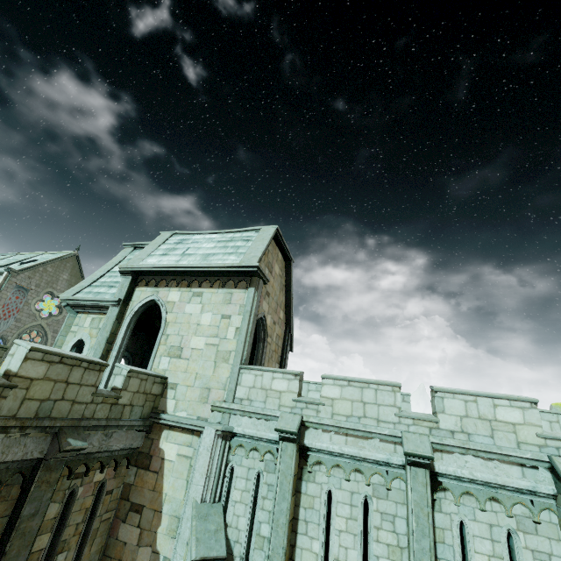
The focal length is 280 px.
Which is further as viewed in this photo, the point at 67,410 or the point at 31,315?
the point at 31,315

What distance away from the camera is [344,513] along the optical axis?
753cm

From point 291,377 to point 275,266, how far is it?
6377 mm

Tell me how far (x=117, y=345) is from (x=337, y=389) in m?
9.12

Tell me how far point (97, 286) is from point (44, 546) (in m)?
10.0

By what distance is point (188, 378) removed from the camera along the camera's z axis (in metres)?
10.2

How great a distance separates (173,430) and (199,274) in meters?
5.87

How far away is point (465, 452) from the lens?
7.14 m

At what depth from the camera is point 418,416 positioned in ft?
25.5

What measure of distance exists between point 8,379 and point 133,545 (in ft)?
21.1

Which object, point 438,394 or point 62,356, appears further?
point 438,394

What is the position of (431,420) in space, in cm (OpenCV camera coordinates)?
(414, 382, 767)

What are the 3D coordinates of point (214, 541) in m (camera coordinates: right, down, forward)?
(-1.75, 6.91, 7.44)

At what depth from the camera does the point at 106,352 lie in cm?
1163

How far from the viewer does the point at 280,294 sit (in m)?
15.1

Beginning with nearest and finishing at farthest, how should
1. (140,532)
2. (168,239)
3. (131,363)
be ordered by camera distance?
(140,532)
(168,239)
(131,363)

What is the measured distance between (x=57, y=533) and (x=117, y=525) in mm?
2063

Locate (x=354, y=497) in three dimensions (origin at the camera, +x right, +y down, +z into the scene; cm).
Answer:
(201, 588, 761)

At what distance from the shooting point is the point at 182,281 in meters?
12.3

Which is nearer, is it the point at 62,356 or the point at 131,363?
the point at 62,356

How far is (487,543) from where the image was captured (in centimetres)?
656

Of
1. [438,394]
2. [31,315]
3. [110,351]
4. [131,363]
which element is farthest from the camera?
[31,315]

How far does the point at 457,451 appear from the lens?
719 cm
